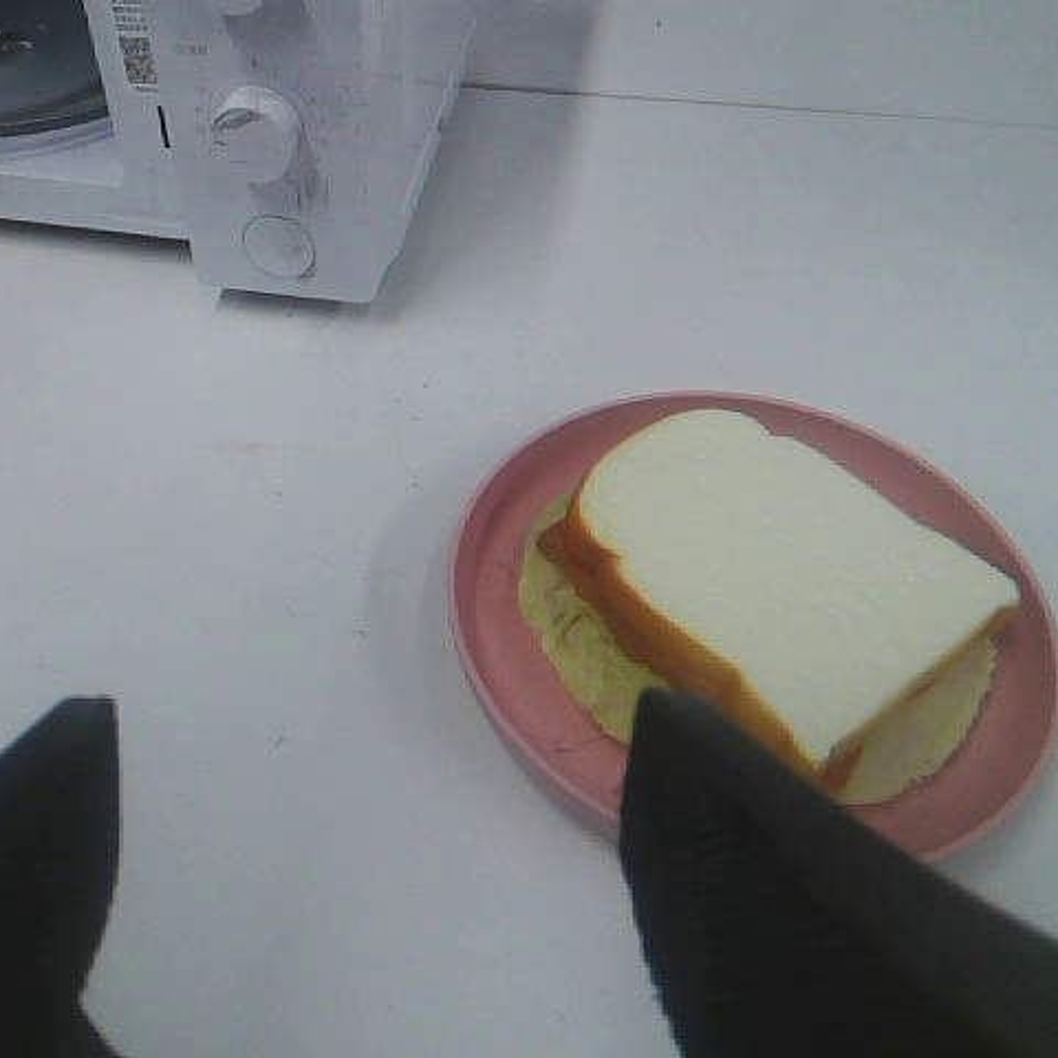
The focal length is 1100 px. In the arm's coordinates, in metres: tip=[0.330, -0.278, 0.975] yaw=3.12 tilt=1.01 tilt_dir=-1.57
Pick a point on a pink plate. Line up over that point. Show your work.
Pink plate: pixel (514, 640)
Where the gripper would land: below the picture
Offset right in the picture ≈ 0.051 m
Offset up in the picture ≈ 0.154 m
Picture right, in the arm's axes = (cos(yaw), sin(yaw)) = (cos(3.12), sin(3.12)) = (-1.000, 0.022)
Picture up, in the arm's axes = (-sin(yaw), cos(yaw)) = (-0.022, -1.000)
Move = offset right × picture right + offset up × picture up = 0.051 × (-1.000, 0.022) + 0.154 × (-0.022, -1.000) = (-0.054, -0.153) m
Goal = tip + move = (0.330, -0.278) + (-0.054, -0.153) = (0.276, -0.431) m
Distance to move = √((-0.054)² + (-0.153)²) = 0.162 m
Lined up to begin with (within 0.02 m)? 0.162 ≥ 0.02, so no
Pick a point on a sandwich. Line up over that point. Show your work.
Sandwich: pixel (779, 574)
Where the gripper would land: below the picture
Offset right in the picture ≈ 0.137 m
Offset up in the picture ≈ 0.155 m
Picture right, in the arm's axes = (cos(yaw), sin(yaw)) = (cos(3.12), sin(3.12)) = (-1.000, 0.022)
Picture up, in the arm's axes = (-sin(yaw), cos(yaw)) = (-0.022, -1.000)
Move = offset right × picture right + offset up × picture up = 0.137 × (-1.000, 0.022) + 0.155 × (-0.022, -1.000) = (-0.140, -0.152) m
Goal = tip + move = (0.330, -0.278) + (-0.140, -0.152) = (0.190, -0.430) m
Distance to move = √((-0.140)² + (-0.152)²) = 0.207 m
Lined up to begin with (within 0.02 m)? 0.207 ≥ 0.02, so no
